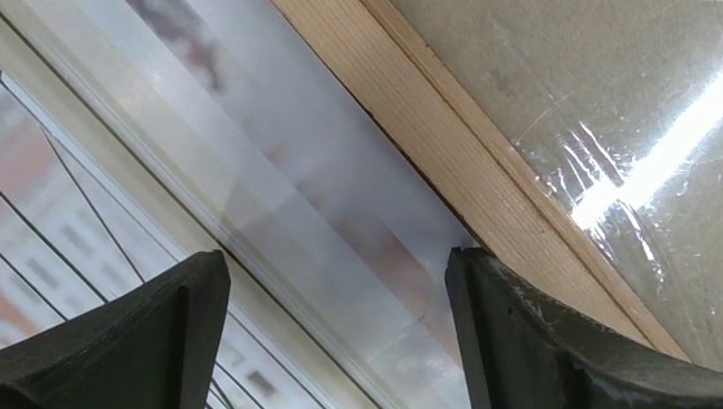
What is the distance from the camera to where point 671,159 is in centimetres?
14.1

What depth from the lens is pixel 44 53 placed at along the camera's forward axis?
145 millimetres

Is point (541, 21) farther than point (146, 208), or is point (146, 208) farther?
point (146, 208)

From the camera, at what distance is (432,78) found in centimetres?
13.6

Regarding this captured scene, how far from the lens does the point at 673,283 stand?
153mm

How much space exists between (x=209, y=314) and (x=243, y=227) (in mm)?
30

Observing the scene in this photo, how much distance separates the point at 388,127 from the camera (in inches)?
5.51

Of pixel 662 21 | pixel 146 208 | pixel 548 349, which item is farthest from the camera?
pixel 146 208

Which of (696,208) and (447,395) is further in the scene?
(447,395)

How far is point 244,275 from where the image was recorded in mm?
163

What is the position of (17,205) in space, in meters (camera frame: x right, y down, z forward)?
(-0.099, 0.000, 0.162)

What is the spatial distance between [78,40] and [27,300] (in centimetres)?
8.2

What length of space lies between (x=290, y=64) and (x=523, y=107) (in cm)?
6.0

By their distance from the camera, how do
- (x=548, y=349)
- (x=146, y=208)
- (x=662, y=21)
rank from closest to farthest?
(x=548, y=349) < (x=662, y=21) < (x=146, y=208)

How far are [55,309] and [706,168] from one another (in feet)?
0.62

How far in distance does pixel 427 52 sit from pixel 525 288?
6.2 cm

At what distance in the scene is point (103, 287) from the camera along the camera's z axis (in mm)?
168

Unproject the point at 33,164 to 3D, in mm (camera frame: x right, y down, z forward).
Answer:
(-92, -11, 157)

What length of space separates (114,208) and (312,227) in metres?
0.06

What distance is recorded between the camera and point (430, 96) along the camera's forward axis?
13.6 cm

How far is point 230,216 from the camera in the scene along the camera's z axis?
0.513 ft

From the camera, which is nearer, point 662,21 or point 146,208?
point 662,21

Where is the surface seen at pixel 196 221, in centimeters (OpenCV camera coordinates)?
(-4.6, 0.5, 15.8)
